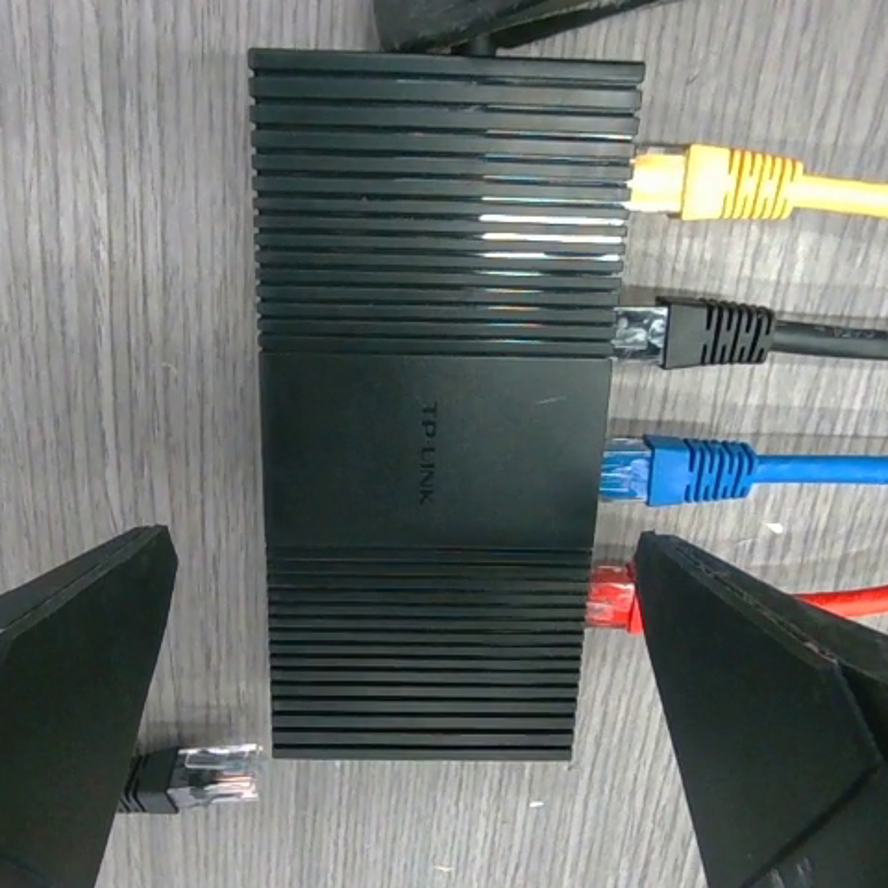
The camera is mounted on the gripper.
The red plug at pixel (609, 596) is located 0.053 m from the end effector's fingertips.
